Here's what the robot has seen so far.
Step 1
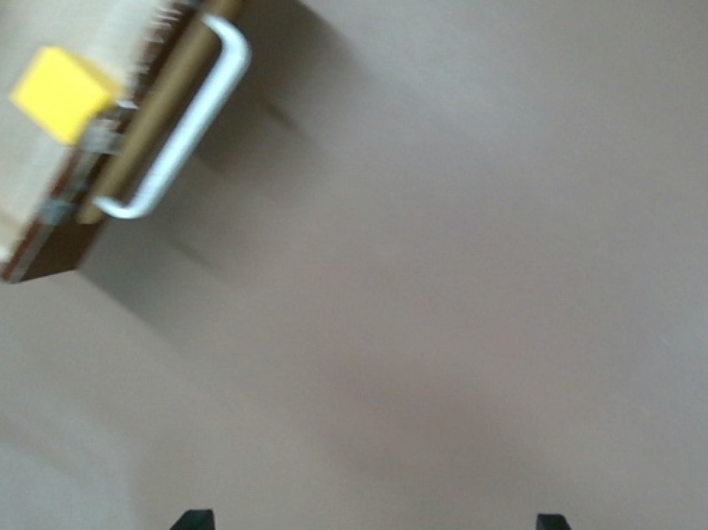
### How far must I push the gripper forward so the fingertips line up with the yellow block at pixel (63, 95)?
0.248 meters

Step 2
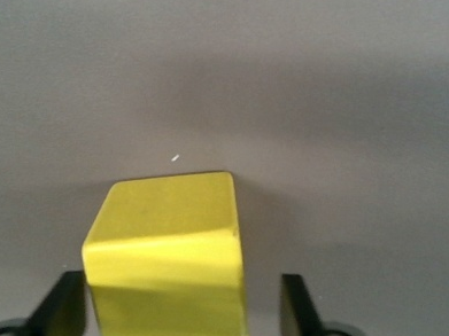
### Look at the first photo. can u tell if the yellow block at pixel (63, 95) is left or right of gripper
left

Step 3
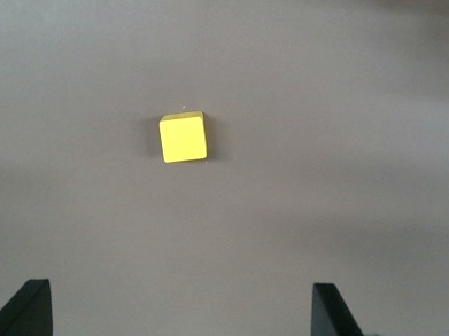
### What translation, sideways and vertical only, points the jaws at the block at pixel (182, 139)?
left: 0.024 meters, up: 0.011 meters

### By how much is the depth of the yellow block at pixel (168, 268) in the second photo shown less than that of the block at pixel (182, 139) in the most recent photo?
0.372 meters

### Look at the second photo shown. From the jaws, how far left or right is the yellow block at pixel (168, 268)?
left: 0.004 meters

